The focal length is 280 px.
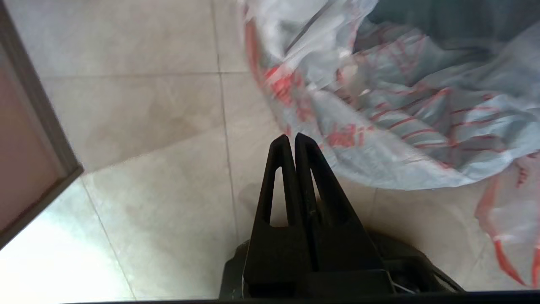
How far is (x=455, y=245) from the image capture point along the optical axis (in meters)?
0.68

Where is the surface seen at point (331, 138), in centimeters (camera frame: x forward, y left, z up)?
(22.3, -5.0, 1.3)

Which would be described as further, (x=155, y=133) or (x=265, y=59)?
(x=155, y=133)

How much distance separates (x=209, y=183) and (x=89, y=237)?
1.112 ft

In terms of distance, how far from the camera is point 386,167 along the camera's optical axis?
227mm

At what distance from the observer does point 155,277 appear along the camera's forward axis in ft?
2.36

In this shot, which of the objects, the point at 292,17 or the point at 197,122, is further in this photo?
the point at 197,122

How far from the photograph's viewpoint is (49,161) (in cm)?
48.6

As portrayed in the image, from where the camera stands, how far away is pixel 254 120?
1.640ft

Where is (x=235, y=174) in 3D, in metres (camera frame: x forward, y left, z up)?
(0.557, 0.070, -0.039)

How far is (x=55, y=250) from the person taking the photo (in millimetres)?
664

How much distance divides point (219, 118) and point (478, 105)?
38.2cm

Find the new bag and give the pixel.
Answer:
(379, 139)

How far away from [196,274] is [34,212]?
400 mm

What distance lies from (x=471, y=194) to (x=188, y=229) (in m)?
0.64

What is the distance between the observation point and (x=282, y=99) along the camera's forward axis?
190mm

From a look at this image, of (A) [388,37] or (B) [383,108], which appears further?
(A) [388,37]

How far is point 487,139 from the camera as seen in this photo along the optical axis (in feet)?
0.71
